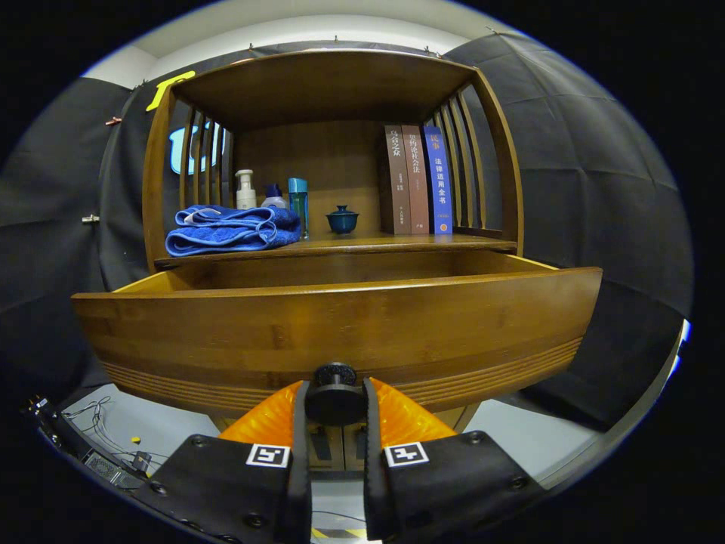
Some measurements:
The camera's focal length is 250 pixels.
[INFO] closer to camera (the knob at (334, 392) vs the folded blue towel at (231, 228)): knob
[INFO] camera-to-surface at (213, 125) distance (cm): 38.7
[INFO] the folded blue towel at (231, 228) ↔ the knob at (334, 392) distance (cm): 26.8
[INFO] distance from camera to the countertop at (370, 243) (cm): 30.6
[INFO] nearer to lens (the pulled-out drawer at (333, 332) / the small lidded cup at (343, 218)): pulled-out drawer
[INFO] the countertop at (370, 243) to the surface at (214, 144) straight line (cm): 48.9
[INFO] the surface at (475, 118) or the surface at (214, 144) farther away: surface at (475, 118)
